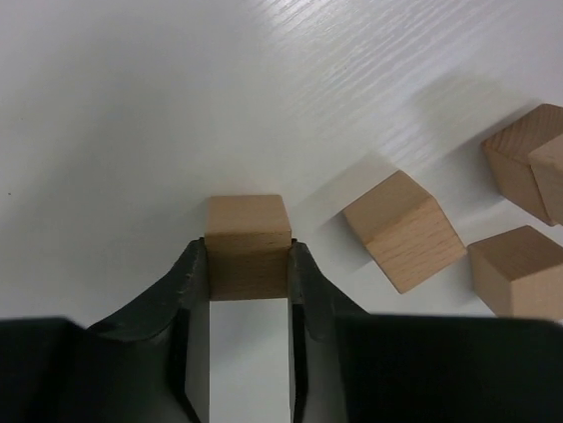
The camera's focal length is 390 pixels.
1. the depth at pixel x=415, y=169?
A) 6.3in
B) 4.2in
A) 6.3in
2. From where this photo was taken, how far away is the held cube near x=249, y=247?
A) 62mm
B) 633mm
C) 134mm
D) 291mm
C) 134mm
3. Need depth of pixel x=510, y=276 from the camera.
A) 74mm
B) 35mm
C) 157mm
C) 157mm
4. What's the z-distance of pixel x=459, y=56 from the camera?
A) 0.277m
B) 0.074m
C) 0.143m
C) 0.143m
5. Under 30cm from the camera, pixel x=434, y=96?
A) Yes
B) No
A) Yes
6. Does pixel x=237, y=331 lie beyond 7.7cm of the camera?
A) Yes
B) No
A) Yes
